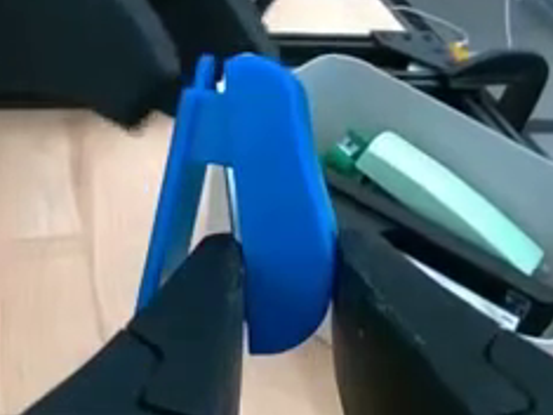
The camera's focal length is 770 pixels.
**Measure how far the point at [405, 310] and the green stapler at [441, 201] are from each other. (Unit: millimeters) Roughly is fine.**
approximately 354 millimetres

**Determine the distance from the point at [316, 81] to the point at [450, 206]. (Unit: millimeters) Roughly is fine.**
approximately 109 millimetres

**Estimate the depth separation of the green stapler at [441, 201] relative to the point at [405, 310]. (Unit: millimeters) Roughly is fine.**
approximately 346 millimetres

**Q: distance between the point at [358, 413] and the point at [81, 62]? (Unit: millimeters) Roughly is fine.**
approximately 62 millimetres

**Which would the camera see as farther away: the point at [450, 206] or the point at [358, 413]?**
the point at [450, 206]

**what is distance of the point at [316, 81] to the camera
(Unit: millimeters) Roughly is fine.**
approximately 463 millimetres

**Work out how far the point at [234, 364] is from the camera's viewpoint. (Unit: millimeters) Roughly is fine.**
approximately 77 millimetres

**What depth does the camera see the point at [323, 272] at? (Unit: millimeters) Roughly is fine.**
approximately 101 millimetres

